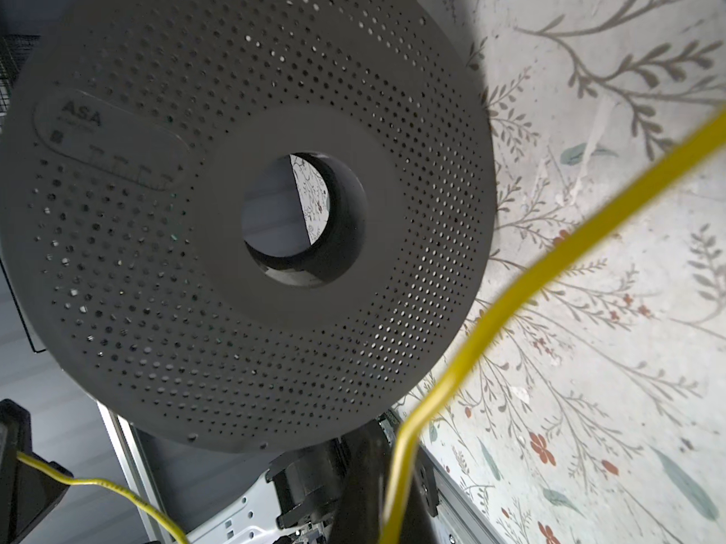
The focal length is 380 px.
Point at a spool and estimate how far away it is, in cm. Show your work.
Location: (243, 187)
Edges: (47, 346), (447, 39)
Apparent span = √((447 - 47)² + (346 - 39)²) = 504 px
Physical span ≈ 19.6 cm
Distance from the camera = focal length × physical span / apparent span = 380 × 19.6 / 504 = 14.8 cm
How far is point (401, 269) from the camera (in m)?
0.188
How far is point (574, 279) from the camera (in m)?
0.168
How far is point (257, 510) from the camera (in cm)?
42.4
